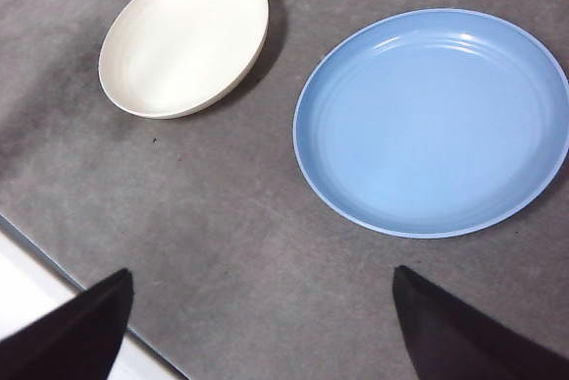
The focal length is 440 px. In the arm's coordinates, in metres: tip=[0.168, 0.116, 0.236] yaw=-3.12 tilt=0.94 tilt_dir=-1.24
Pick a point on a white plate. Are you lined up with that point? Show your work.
White plate: at (184, 37)
Going straight down, the gripper lands at: (384, 367)
Error right in the picture ~ -0.173 m
Error up in the picture ~ 0.345 m
Picture right, in the arm's axes = (cos(yaw), sin(yaw)) = (cos(-3.12), sin(-3.12)) = (-1.000, -0.022)
Picture up, in the arm's axes = (-sin(yaw), cos(yaw)) = (0.022, -1.000)
Move = error right * picture right + error up * picture up = -0.173 * (-1.000, -0.022) + 0.345 * (0.022, -1.000) = (0.181, -0.341) m
Goal = tip + move = (0.168, 0.116) + (0.181, -0.341) = (0.349, -0.225) m
Length of the move = sqrt(0.181**2 + (-0.341)**2) = 0.386 m
Lined up (within 0.02 m)? 0.386 >= 0.02, so no
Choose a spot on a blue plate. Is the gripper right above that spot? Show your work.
Blue plate: at (432, 120)
Going straight down, the gripper lands at: (384, 367)
Error right in the picture ~ 0.062 m
Error up in the picture ~ 0.179 m
Picture right, in the arm's axes = (cos(yaw), sin(yaw)) = (cos(-3.12), sin(-3.12)) = (-1.000, -0.022)
Picture up, in the arm's axes = (-sin(yaw), cos(yaw)) = (0.022, -1.000)
Move = error right * picture right + error up * picture up = 0.062 * (-1.000, -0.022) + 0.179 * (0.022, -1.000) = (-0.058, -0.180) m
Goal = tip + move = (0.168, 0.116) + (-0.058, -0.180) = (0.110, -0.064) m
Length of the move = sqrt((-0.058)**2 + (-0.180)**2) = 0.189 m
Lined up (within 0.02 m)? 0.189 >= 0.02, so no
